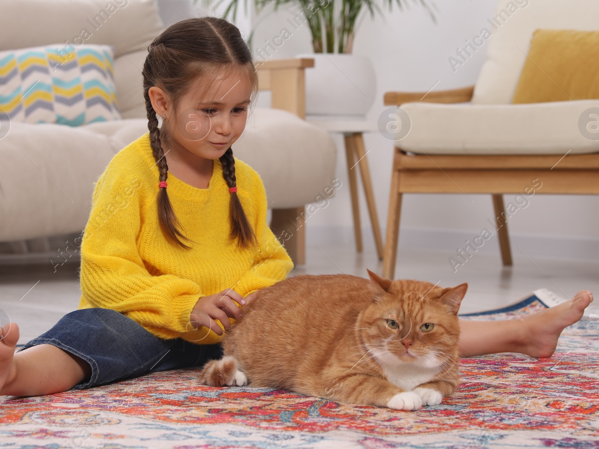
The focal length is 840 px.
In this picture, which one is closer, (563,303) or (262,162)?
(563,303)

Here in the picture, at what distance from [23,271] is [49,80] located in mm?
695

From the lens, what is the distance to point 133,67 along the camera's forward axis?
339cm

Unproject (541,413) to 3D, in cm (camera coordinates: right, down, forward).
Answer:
(31, 24, 109)

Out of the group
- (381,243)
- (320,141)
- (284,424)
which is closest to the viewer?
(284,424)

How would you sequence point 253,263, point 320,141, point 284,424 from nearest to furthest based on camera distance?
point 284,424 → point 253,263 → point 320,141

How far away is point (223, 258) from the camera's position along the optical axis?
4.78 ft

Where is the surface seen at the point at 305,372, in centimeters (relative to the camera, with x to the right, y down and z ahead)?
(1, 21, 120)

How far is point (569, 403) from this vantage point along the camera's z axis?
1.15 metres

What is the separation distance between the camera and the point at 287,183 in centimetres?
281

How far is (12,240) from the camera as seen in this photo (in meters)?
2.44

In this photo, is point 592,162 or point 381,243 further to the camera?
point 381,243

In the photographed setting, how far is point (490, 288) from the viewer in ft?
8.53

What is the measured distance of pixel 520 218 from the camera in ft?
12.1

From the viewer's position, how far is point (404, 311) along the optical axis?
1099mm

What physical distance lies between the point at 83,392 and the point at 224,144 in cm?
44

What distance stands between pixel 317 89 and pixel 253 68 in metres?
2.11

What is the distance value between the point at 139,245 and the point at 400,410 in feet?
1.74

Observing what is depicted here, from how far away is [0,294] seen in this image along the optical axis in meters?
2.35

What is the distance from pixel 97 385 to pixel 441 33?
3.03 metres

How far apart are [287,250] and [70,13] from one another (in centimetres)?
128

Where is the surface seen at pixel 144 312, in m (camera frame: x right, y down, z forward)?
(-0.24, 0.14, 1.31)

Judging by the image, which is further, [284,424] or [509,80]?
[509,80]
